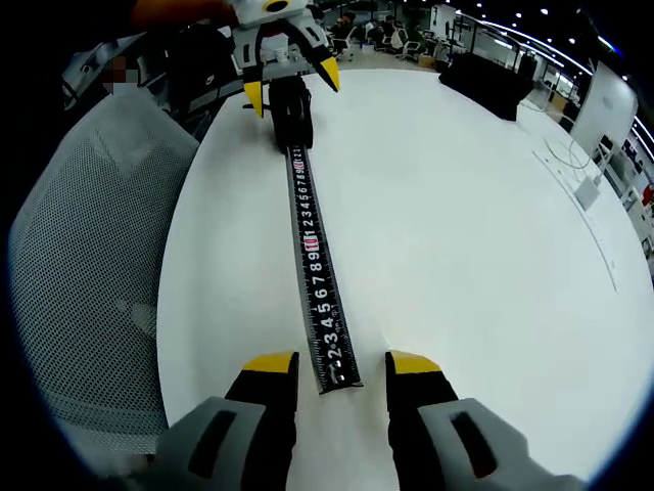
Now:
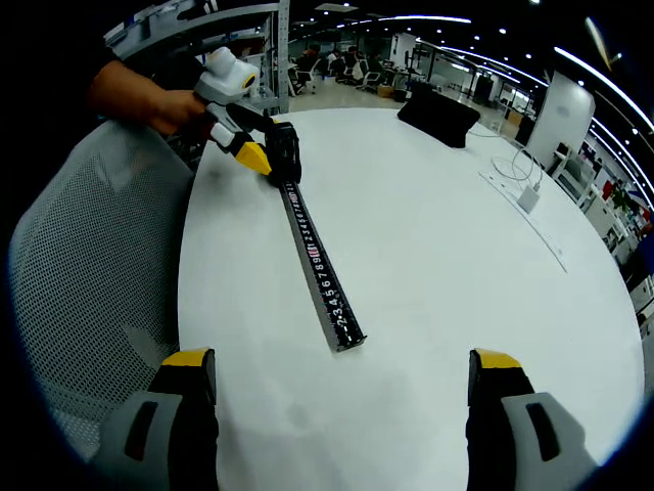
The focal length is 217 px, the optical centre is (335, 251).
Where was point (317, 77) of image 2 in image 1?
[354, 45]
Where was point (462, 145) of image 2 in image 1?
[513, 118]
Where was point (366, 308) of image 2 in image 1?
[375, 331]
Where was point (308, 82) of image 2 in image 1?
[344, 49]
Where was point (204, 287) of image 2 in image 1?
[185, 280]
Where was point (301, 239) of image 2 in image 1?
[298, 224]
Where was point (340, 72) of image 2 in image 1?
[378, 40]
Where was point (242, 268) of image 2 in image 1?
[226, 259]
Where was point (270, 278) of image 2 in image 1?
[255, 275]
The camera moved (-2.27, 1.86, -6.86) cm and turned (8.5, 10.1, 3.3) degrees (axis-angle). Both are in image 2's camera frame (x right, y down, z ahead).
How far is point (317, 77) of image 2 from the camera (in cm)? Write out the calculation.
In image 1: (354, 45)
Lens distortion: too large to triangulate
Depth by eye ≈ 390.5 cm
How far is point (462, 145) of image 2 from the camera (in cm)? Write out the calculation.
In image 1: (513, 118)
Lens distortion: too large to triangulate
Depth by eye ≈ 47.8 cm
